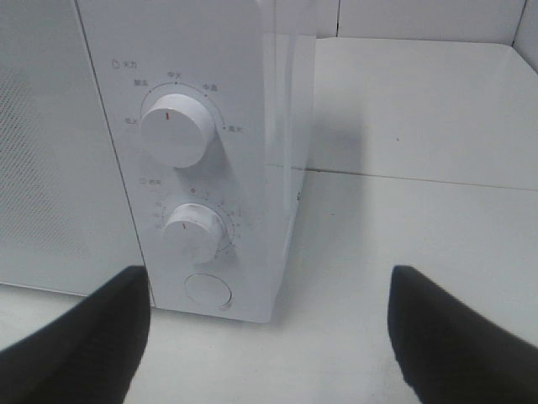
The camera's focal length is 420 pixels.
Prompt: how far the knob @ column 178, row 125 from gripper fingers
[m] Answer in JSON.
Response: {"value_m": 0.122}

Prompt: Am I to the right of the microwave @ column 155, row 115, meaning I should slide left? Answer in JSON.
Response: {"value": true}

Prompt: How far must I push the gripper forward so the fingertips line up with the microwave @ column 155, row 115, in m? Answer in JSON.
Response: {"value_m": 0.113}

